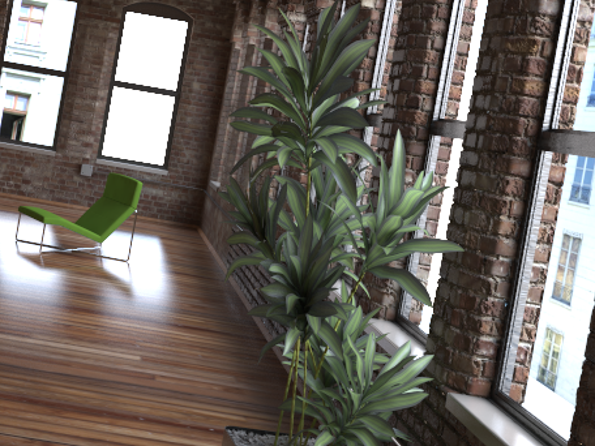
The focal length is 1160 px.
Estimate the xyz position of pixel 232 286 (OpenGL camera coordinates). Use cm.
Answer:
(-60, -58, -1081)

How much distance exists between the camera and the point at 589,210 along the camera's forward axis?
13.2ft

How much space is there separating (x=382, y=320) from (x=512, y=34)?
6.40 feet

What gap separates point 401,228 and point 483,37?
1.01 meters

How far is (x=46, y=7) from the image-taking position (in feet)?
48.5

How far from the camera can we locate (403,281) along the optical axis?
4345mm

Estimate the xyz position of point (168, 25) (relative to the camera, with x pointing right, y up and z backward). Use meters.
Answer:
(-1.69, 2.61, -15.06)

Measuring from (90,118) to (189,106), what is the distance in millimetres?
1309

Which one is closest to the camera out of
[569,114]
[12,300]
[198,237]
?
[569,114]

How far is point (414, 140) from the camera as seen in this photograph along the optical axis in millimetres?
5960

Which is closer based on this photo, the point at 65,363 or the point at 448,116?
the point at 448,116

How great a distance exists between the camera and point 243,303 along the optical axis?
32.8 ft

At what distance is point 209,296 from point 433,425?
5.46m

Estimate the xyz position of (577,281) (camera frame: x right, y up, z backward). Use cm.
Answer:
(92, -19, -403)

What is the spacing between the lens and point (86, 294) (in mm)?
8990

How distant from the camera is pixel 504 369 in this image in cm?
454

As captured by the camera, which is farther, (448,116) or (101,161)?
(101,161)

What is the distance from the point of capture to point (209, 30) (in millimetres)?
14936

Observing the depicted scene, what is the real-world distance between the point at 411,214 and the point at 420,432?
1001mm

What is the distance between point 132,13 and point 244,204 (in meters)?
10.9

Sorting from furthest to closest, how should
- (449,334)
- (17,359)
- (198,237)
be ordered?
(198,237), (17,359), (449,334)

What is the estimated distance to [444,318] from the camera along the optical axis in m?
4.76

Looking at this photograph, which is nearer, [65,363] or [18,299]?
[65,363]
